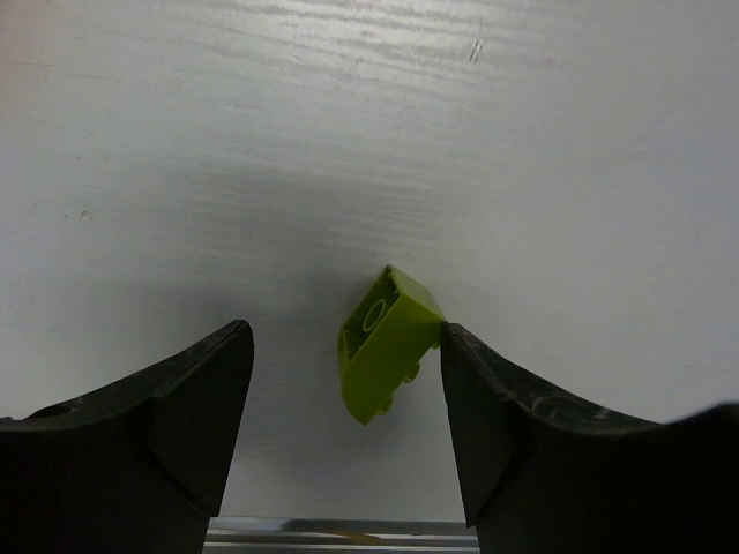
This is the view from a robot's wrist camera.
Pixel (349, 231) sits 16.6cm from the camera.
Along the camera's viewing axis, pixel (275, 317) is 17.4cm out.
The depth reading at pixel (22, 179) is 15.0cm.
